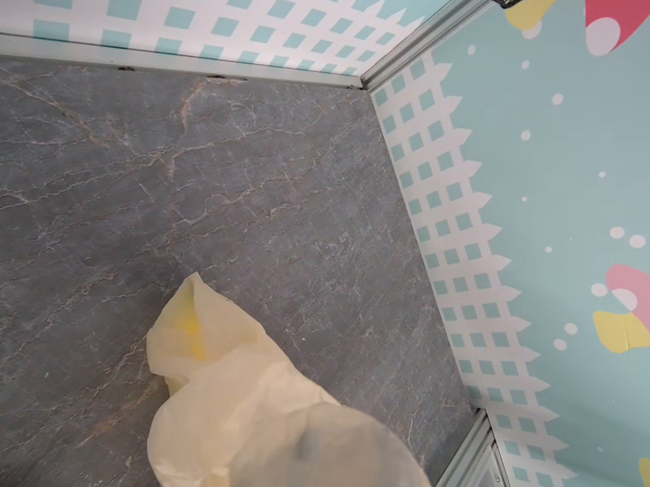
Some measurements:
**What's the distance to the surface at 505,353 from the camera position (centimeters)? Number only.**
68.2

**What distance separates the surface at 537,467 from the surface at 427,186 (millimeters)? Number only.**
609

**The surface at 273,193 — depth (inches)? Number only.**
19.9

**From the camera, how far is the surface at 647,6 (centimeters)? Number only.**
43.9

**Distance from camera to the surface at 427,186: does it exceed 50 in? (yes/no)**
No.

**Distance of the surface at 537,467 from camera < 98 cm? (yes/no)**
Yes.

